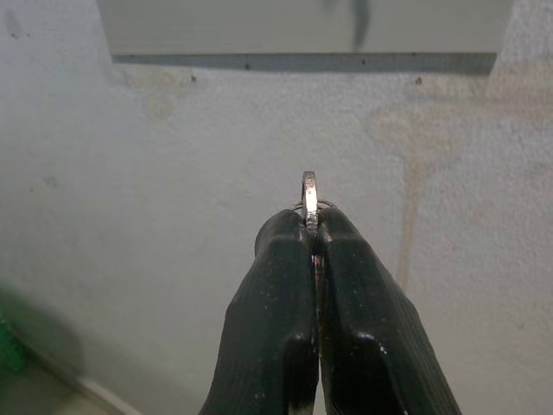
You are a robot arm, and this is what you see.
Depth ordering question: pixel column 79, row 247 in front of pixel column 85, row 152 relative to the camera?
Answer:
no
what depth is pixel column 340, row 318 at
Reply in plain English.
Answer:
Pixel column 340, row 318 lies at roughly 0.061 metres from the camera.
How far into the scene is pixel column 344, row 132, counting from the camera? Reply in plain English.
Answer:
The scene depth at pixel column 344, row 132 is 0.227 metres.
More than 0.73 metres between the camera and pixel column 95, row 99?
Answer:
no
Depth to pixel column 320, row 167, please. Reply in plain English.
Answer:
Looking through the camera, pixel column 320, row 167 is about 0.248 metres away.
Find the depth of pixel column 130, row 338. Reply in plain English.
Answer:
Measured from the camera, pixel column 130, row 338 is 0.563 metres away.
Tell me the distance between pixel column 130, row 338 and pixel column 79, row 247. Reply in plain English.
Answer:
Pixel column 79, row 247 lies at a distance from pixel column 130, row 338 of about 0.170 metres.
